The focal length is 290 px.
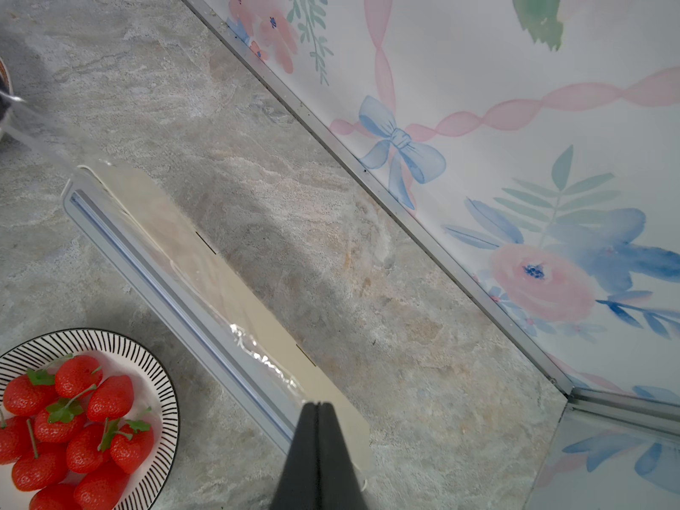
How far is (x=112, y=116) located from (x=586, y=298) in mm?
669

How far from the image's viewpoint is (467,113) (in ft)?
1.074

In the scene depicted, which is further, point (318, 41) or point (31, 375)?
point (318, 41)

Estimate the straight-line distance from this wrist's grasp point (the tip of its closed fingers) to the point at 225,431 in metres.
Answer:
0.312

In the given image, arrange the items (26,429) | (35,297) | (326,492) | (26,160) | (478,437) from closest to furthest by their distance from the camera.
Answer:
(326,492)
(26,429)
(35,297)
(26,160)
(478,437)

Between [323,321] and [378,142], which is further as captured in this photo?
[378,142]

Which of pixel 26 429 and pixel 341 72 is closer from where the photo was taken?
pixel 26 429

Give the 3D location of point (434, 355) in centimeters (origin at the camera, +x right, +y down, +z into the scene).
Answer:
(14.1, 14.2, 44.2)

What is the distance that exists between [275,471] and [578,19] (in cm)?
50.2

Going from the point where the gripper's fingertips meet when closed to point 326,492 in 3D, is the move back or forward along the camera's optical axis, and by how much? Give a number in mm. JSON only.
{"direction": "back", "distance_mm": 35}

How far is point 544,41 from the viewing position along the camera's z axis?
249 millimetres

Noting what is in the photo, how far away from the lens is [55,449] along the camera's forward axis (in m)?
0.262

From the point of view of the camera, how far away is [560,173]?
0.311 meters

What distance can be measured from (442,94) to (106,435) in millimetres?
485

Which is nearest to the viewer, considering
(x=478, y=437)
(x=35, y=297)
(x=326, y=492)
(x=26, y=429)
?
(x=326, y=492)

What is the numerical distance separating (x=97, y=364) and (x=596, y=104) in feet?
1.748

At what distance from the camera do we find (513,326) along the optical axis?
0.502m

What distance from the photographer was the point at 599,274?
1.180 feet

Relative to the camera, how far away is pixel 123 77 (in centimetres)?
38.2

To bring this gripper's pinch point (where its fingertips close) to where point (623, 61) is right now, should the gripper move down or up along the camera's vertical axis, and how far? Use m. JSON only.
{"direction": "up", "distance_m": 0.188}

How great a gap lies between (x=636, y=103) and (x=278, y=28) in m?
0.411

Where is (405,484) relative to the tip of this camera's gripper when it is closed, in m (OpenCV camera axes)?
(0.092, 0.237, 0.295)

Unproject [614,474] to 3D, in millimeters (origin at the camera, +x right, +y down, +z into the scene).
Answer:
(393, 293, 434)

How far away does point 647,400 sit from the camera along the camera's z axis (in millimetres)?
443

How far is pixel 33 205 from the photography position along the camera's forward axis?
32.1 centimetres

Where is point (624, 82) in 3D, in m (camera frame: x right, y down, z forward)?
(0.222, -0.126, 0.237)

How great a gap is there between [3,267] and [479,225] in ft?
1.950
